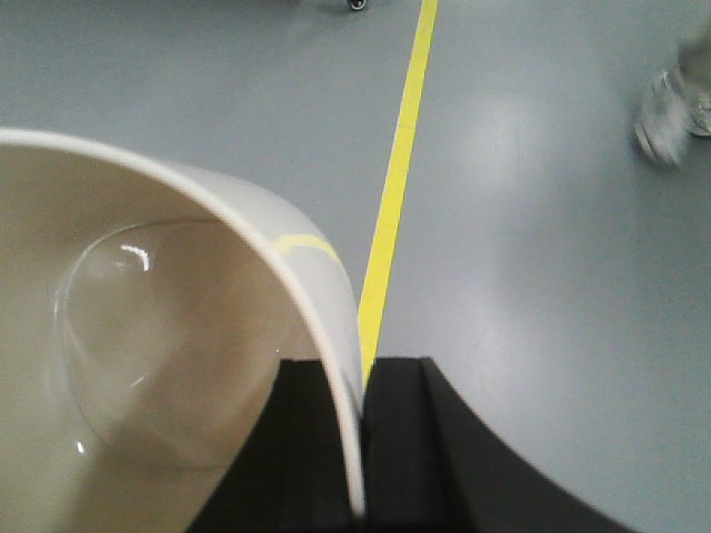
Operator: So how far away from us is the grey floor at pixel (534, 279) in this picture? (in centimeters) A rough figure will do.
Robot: 129 cm.
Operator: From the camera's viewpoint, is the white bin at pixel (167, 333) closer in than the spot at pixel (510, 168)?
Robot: Yes.
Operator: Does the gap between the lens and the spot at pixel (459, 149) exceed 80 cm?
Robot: Yes.
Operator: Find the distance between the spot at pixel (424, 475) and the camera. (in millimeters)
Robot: 89 mm.
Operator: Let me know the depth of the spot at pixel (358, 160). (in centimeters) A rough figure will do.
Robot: 149 cm.
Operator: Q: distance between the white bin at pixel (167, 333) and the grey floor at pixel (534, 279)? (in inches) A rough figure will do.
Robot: 47 in.
